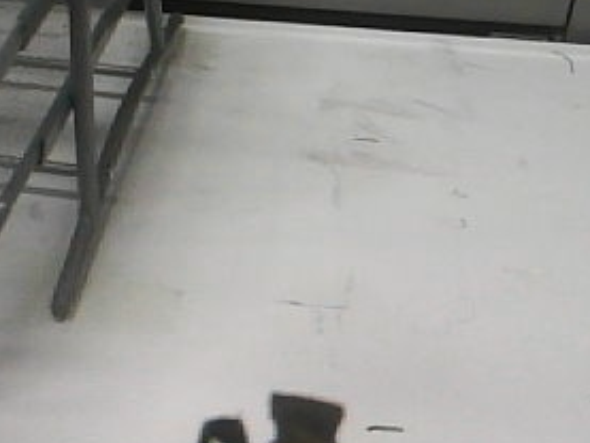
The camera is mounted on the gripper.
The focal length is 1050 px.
By my estimate, the spot at pixel (346, 222) is 21.4 inches from the camera.
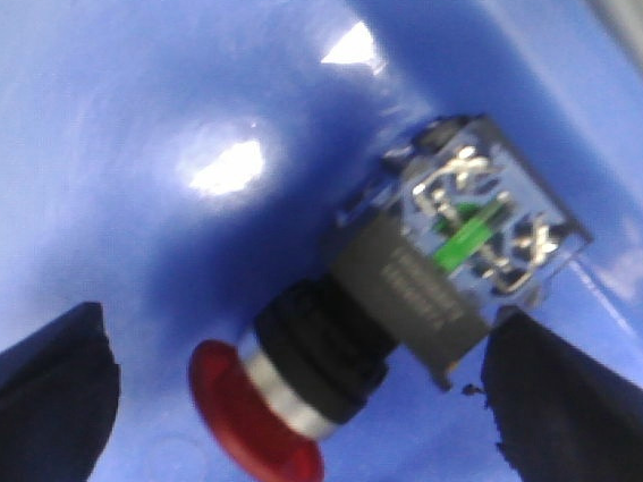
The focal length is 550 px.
By my estimate, the spot at pixel (605, 229) is 4.5 inches from the camera.
